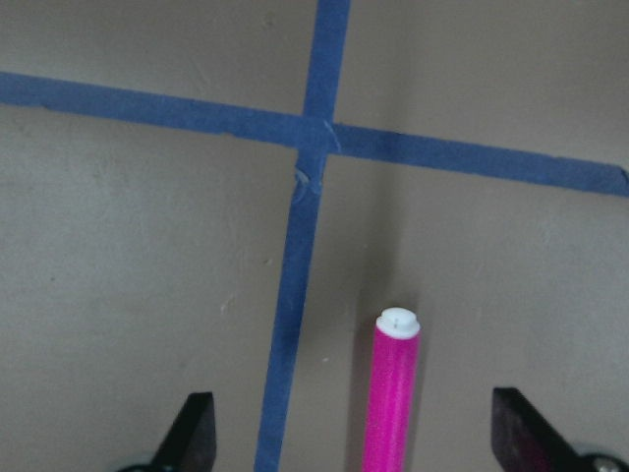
viewer distance to the point at <606, 166> (metres):
0.148
viewer distance to the point at <555, 386> (metres):
0.171
viewer distance to the point at <343, 33> (metres):
0.138
viewer distance to the point at <213, 378> (metres):
0.172
viewer distance to the point at <372, 402> (metres):
0.165
viewer distance to the point at <548, 217> (metres):
0.153
the point at <26, 242> distance from viewpoint (metres):
0.158
